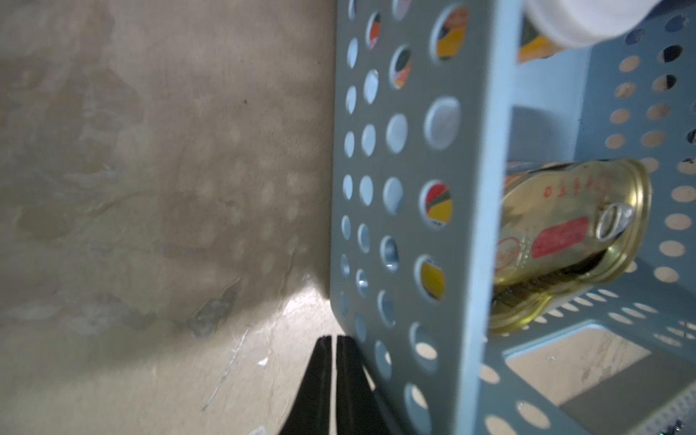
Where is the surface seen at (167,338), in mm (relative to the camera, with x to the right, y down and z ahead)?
(-70, 48, 98)

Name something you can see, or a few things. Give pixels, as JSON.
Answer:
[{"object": "light blue perforated basket", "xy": [486, 188]}]

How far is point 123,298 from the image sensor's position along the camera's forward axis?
0.298 feet

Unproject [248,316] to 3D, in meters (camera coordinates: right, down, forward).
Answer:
(-0.041, 0.043, 0.109)

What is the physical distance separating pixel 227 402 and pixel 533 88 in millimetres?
238

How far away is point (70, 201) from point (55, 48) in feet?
0.146

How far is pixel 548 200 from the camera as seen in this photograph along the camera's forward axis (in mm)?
115

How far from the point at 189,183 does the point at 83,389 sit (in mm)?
82

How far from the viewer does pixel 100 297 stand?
0.088 meters

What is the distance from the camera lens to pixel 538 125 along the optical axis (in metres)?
0.161

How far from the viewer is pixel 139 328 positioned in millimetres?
94

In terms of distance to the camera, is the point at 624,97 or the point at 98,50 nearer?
the point at 98,50

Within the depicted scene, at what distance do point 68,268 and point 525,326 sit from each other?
0.202 meters

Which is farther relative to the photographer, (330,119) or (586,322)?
(586,322)

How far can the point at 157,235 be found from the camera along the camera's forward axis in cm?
9.2

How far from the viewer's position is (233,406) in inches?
4.45

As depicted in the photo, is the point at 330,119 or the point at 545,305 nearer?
the point at 330,119

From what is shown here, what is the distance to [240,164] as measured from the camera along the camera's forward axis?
0.099 m
